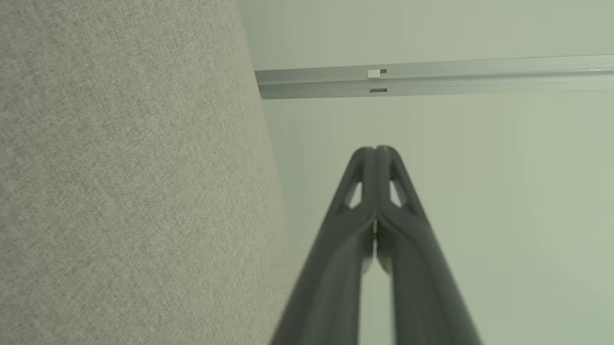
Operator: Let me know whether the point at column 565, row 72 is farther from the camera than 57in.
Robot: No
Operator: Which is further off, point column 607, row 68 or point column 590, row 287?
Robot: Point column 590, row 287
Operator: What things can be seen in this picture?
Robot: There is a dark gripper, a speckled greyish surface, smooth pale panels and a light strip with small slots running between them.
Operator: Guess how far the point at column 58, row 143 is from the lens.
Robot: Around 7.1in
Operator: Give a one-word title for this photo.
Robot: Gripper
Operator: I'm trying to tell which is farther from the camera, point column 247, row 317 or point column 594, row 233.
Robot: Point column 594, row 233
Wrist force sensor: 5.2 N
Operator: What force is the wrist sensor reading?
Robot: The wrist sensor reads 5.2 N.
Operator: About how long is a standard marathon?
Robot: A standard marathon is about 42.2 kilometres long.
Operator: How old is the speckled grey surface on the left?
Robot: I can't tell its age from a photo.
